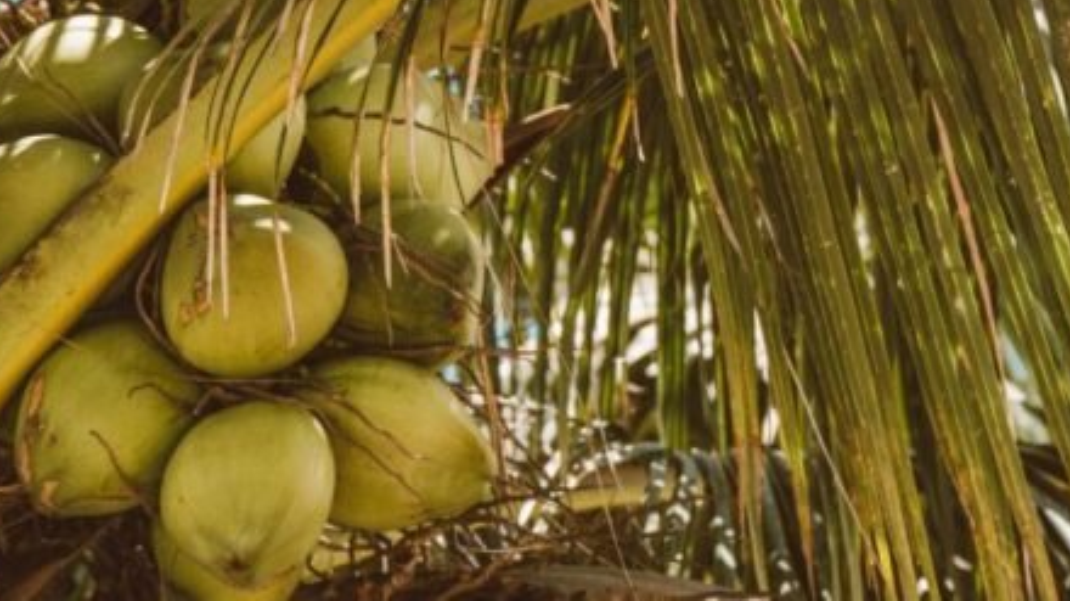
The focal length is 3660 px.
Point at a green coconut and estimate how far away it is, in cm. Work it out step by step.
Location: (100, 422)
Opposite edges: (44, 512), (154, 339)
Size in the image = sqrt((154 - 44)^2 + (512 - 339)^2) = 205 px
Physical size: about 21.0 cm
Depth = focal length * physical size / size in the image = 3660 * 21.0 / 205 = 374.9 cm
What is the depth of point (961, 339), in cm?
363.0
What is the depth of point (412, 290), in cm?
383.1
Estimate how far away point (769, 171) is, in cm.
379.2
